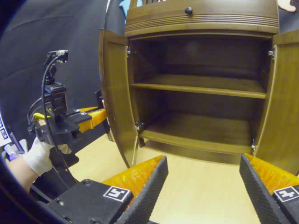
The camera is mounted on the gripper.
From the viewpoint of this photo, the point at (213, 71) is 69.2cm away.
From the viewpoint of this photo, the point at (163, 79) is 65.2cm away.
From the viewpoint of this photo, the wooden shoe cabinet near (202, 16) is 33.9cm away.
